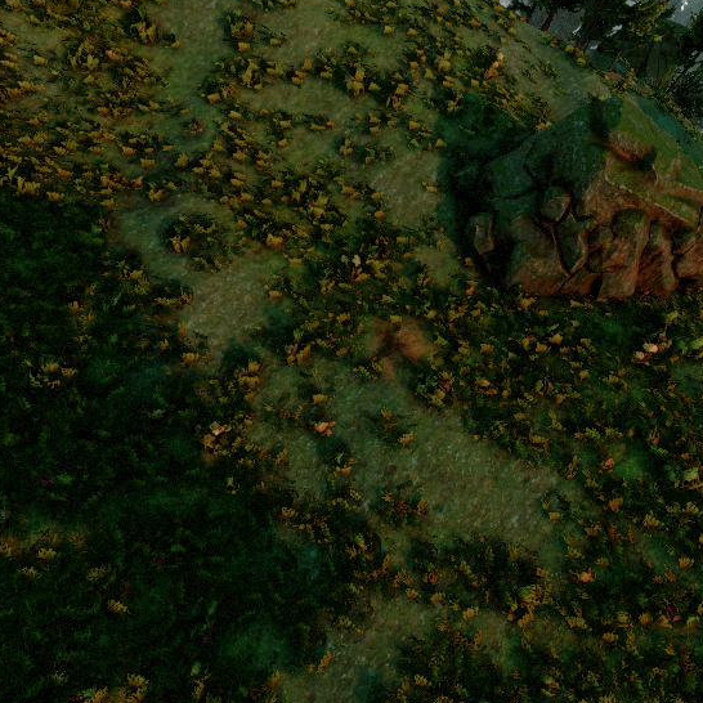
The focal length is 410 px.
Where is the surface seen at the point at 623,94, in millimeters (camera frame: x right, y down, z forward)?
(12266, -11579, 17989)

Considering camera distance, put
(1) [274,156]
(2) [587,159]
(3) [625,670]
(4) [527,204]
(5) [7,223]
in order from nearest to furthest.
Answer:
(3) [625,670] < (5) [7,223] < (2) [587,159] < (4) [527,204] < (1) [274,156]

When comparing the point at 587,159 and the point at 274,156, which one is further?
the point at 274,156

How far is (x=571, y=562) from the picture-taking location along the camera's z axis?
23.7 ft

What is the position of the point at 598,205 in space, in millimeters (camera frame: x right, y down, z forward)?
(4866, -2891, 7971)

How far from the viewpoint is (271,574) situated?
6835 mm

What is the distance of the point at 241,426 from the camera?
7.27m

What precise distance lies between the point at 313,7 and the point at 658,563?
14.4 meters

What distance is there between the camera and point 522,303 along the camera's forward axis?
9.04 metres

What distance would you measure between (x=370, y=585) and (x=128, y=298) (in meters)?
6.53

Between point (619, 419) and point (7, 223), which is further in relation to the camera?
point (619, 419)

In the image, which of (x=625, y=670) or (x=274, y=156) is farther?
(x=274, y=156)

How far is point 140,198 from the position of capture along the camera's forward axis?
337 inches

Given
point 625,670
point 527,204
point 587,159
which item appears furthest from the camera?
point 527,204

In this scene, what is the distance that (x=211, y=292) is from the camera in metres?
7.99

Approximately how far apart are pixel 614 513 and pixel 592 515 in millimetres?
358

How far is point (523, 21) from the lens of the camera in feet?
44.5

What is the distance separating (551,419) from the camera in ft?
26.3

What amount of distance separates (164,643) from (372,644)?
312cm

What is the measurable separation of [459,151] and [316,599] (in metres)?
10.1

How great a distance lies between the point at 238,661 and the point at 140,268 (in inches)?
266

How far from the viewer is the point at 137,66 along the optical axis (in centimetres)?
957

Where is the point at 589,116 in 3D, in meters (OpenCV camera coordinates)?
(4.80, -4.75, 8.09)
